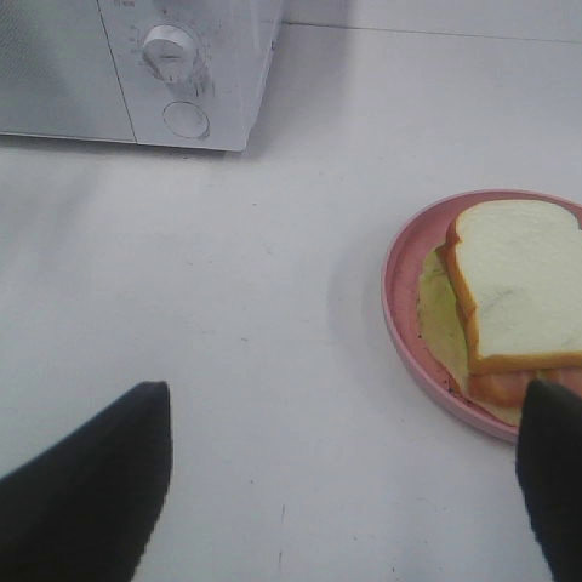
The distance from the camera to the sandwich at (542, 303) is 0.380 metres.
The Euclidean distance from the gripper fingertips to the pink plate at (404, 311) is 0.305 metres.
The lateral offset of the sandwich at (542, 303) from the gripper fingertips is 0.127 metres right.
